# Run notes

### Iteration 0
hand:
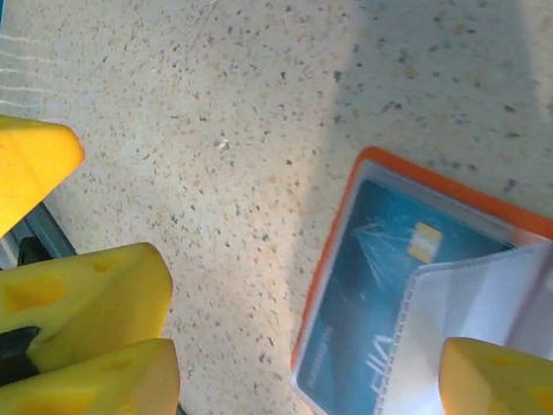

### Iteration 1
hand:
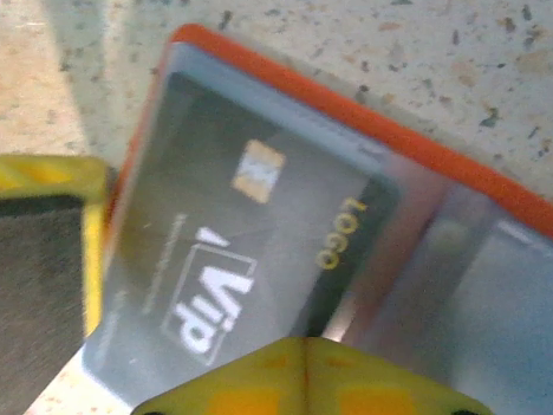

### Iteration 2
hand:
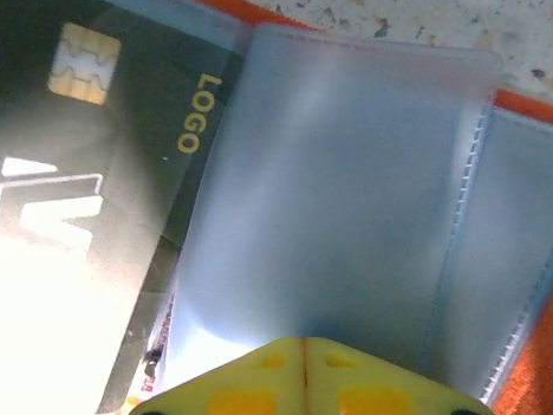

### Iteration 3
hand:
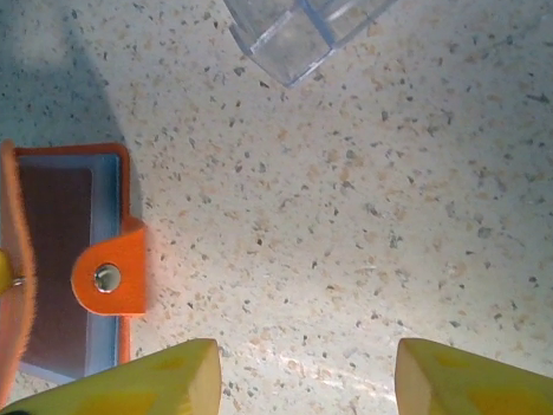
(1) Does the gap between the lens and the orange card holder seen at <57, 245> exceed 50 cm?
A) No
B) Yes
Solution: A) No
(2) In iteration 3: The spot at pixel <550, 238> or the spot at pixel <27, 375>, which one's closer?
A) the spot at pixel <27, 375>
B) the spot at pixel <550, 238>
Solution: B) the spot at pixel <550, 238>
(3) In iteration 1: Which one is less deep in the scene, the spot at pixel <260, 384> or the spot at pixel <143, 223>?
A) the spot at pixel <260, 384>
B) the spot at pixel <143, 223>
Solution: A) the spot at pixel <260, 384>
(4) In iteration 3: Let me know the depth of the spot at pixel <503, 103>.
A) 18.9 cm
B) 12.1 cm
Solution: B) 12.1 cm
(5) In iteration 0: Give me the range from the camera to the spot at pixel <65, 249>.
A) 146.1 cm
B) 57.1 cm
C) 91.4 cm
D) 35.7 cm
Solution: D) 35.7 cm
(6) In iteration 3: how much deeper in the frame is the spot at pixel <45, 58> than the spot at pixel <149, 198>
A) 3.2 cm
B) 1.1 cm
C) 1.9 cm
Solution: A) 3.2 cm
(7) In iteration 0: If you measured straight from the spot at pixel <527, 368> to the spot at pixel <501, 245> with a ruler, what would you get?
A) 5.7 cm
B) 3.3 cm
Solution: A) 5.7 cm
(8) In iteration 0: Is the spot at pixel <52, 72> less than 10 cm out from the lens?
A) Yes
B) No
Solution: B) No
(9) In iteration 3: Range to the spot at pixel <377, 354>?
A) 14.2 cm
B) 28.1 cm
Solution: A) 14.2 cm
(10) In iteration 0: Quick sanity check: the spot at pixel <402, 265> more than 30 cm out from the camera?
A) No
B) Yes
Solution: A) No
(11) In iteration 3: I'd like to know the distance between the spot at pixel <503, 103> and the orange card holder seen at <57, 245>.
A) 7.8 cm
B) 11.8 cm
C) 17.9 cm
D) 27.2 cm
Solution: C) 17.9 cm
